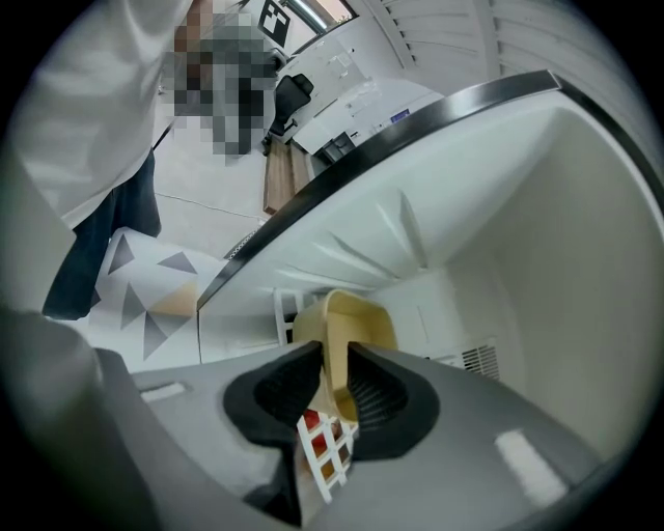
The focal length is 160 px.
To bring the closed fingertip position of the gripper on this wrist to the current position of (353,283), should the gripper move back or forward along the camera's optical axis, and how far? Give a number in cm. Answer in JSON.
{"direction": "forward", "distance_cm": 8.0}

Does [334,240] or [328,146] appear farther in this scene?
[328,146]

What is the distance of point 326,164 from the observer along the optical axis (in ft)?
10.324

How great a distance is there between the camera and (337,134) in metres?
2.398

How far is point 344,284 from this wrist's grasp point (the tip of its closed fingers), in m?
0.084

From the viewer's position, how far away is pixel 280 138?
7.559 feet

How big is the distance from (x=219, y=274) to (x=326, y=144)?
11.523ft

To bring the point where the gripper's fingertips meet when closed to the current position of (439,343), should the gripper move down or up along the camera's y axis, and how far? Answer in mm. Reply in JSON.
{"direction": "down", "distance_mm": 65}

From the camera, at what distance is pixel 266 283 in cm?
13.4

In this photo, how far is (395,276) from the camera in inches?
7.92

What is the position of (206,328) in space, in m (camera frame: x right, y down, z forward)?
(-0.205, 0.105, 0.205)

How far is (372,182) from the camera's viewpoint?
6.0 cm

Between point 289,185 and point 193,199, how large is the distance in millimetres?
1310

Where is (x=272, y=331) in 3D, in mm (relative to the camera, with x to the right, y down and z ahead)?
(-111, 125, 266)

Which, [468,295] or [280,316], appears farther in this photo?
[468,295]

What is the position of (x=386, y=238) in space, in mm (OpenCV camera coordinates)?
(36, -18, 102)

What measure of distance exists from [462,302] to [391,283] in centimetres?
10.8

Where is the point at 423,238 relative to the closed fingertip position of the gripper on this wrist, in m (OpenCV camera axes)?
(0.078, -0.073, 0.005)

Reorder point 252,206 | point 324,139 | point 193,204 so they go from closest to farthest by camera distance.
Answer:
point 193,204
point 252,206
point 324,139

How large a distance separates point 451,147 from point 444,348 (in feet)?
0.815

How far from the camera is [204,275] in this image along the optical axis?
0.920ft

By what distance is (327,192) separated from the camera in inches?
2.83

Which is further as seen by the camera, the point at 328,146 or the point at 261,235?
the point at 328,146

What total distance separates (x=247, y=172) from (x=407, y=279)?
6.978 feet

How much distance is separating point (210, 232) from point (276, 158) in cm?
163.5

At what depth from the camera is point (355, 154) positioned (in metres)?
0.066

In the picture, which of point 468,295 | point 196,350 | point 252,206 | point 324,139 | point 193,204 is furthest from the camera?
point 324,139
